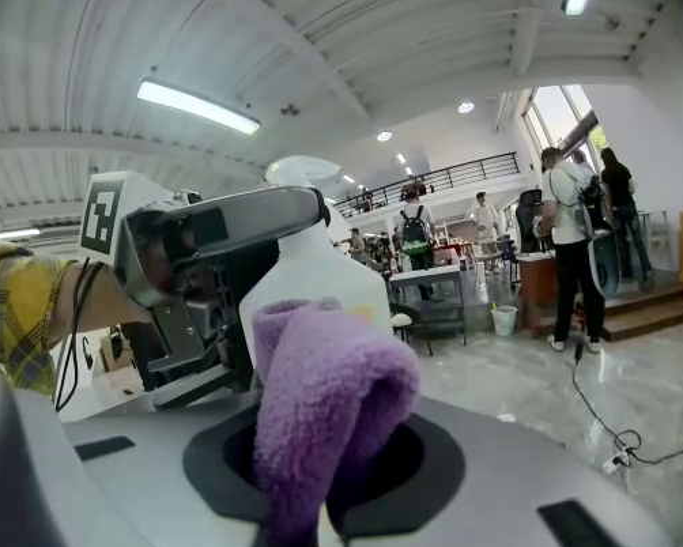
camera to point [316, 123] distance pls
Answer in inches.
94.2 inches

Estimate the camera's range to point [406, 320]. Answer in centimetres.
172.4 centimetres

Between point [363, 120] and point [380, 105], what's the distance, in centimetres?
31.0 centimetres

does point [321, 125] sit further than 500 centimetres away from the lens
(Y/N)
N

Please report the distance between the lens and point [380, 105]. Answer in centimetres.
220.6 centimetres

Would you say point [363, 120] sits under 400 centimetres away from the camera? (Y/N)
Y

